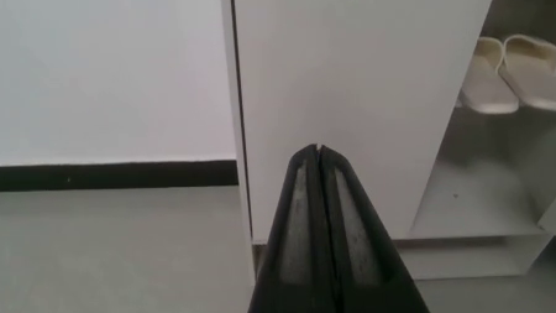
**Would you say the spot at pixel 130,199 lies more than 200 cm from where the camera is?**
Nope.

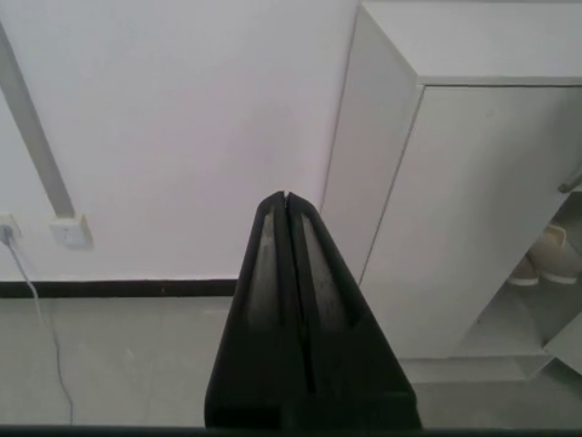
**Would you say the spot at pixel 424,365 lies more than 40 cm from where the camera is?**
Yep.

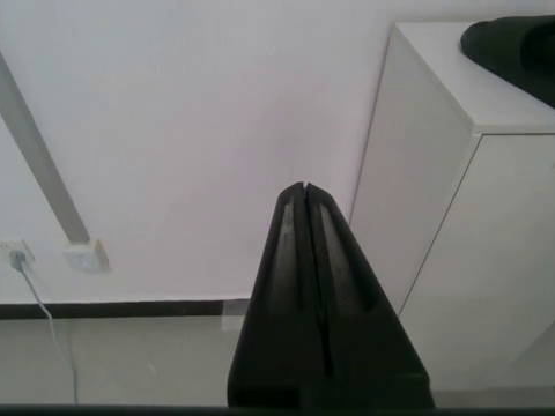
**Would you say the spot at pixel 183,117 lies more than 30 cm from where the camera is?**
Yep.

